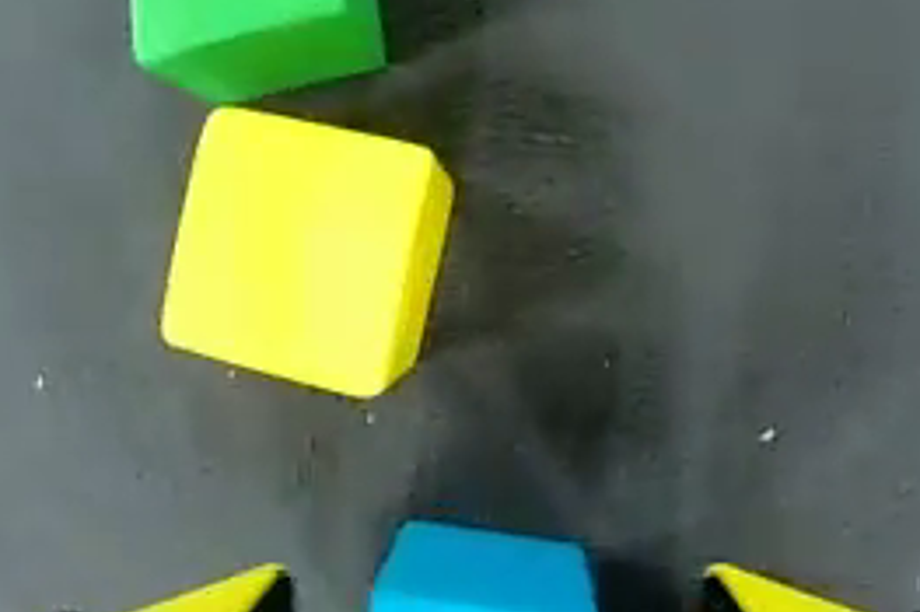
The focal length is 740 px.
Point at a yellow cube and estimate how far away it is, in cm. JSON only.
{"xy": [309, 243], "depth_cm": 8.3}
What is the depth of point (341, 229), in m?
0.08
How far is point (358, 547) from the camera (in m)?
0.12
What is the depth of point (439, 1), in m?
0.11
